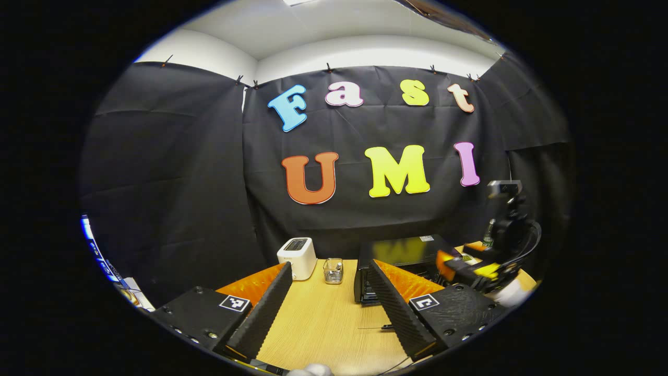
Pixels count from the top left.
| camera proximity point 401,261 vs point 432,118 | Point 401,261. |
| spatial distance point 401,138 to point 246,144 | 34.9 in. |
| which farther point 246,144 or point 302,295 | Point 246,144. |
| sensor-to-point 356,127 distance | 33.9 in. |
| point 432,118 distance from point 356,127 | 19.2 in. |
